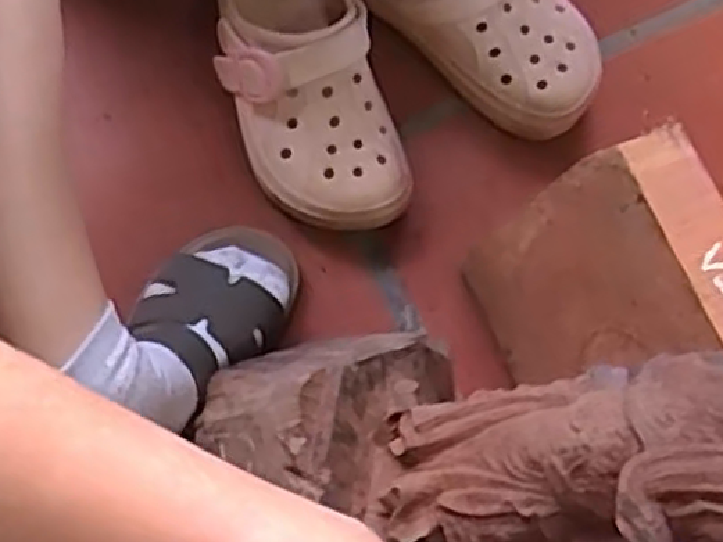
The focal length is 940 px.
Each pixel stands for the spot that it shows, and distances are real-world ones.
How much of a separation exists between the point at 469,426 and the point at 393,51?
1.206 feet

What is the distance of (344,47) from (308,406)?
0.850 feet

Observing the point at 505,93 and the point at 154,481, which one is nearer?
the point at 154,481

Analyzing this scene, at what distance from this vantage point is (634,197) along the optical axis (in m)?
0.494

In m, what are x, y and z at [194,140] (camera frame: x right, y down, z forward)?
(-0.128, -0.101, 0.717)

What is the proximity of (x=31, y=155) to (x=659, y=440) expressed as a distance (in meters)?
0.331

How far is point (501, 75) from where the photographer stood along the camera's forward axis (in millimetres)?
702

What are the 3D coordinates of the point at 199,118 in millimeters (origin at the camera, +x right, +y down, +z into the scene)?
(-125, -118, 718)

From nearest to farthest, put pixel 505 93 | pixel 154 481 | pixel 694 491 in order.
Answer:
pixel 154 481
pixel 694 491
pixel 505 93

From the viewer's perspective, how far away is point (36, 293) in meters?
0.487

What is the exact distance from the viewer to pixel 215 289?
628 millimetres

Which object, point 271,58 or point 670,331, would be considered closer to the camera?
point 670,331

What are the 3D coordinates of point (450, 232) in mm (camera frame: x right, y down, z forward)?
(66, -30, 730)

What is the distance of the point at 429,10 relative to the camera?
26.97 inches

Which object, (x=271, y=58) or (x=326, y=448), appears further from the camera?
(x=271, y=58)

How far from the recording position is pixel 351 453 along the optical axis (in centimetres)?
52.3

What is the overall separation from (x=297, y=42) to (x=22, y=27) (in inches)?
8.77

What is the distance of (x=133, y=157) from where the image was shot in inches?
27.89

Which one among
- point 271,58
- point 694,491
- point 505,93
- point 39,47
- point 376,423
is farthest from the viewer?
point 505,93

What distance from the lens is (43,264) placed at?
491mm

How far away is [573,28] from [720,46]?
141 mm

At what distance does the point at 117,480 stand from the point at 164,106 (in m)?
0.461

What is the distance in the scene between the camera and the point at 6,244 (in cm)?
46.6
